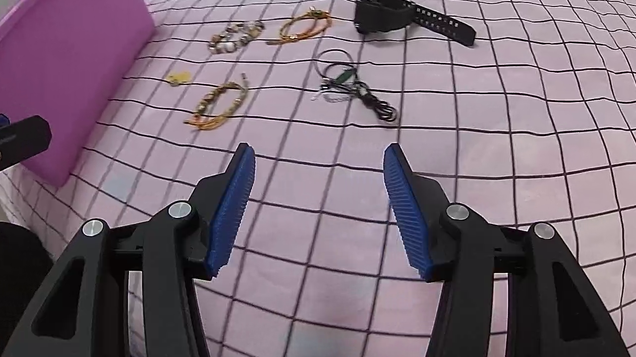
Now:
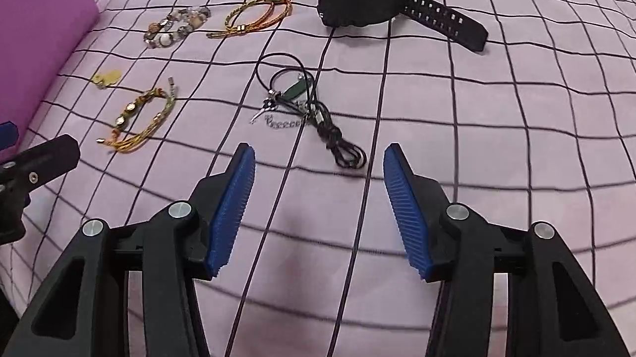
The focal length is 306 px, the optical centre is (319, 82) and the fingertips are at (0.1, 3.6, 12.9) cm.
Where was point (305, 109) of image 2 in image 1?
[352, 88]
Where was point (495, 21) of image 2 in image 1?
[483, 24]
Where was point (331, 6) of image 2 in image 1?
[364, 19]
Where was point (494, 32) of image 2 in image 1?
[482, 32]
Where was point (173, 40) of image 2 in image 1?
[236, 47]
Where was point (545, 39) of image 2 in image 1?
[522, 35]
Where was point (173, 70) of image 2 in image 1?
[242, 68]
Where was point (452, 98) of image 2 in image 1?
[452, 78]
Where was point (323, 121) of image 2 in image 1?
[366, 93]
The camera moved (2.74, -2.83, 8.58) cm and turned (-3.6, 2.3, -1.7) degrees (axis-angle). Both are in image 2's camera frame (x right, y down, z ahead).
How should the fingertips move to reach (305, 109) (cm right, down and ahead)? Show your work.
Match in image 1: (352, 88)
Lens distortion: small
Corrected for the turn = (352, 88) rotated by (3.6, -2.3, 1.7) degrees = (340, 70)
Parallax in y = 70 - 109 = -39 px
Pixels from centre = 70 - 82 = -12 px
Depth = (focal length · move down - pixels from centre · move ahead) / parallax = (306 · (-2.83) - (-12) · 8.58) / (-39) = (-865.98 - (-102.96)) / (-39) = -763.02 / (-39) = 19.6 cm
Right of the camera = (x - centre x) · depth / focal length = (305 - 319) · 19.6 / 306 = -0.9 cm
Down from the camera = (y - centre y) · depth / focal length = (109 - 82) · 19.6 / 306 = 1.7 cm
Offset = (right, down, depth) - fingertips = (-0.9, 1.7, 19.6) - (0.1, 3.6, 12.9) = (-1.0, -1.9, 6.7) cm
Between the fingers? no
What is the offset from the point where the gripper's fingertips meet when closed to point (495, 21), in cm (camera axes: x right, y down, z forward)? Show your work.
Match in image 1: (483, 24)
Lens distortion: too large to triangulate
Depth ≈ 22.3 cm
Right of the camera ≈ 14.9 cm
Down from the camera ≈ -5.1 cm
Offset = (right, down, depth) - fingertips = (14.9, -5.1, 22.3) - (0.1, 3.6, 12.9) = (14.8, -8.7, 9.4) cm
Between the fingers? no
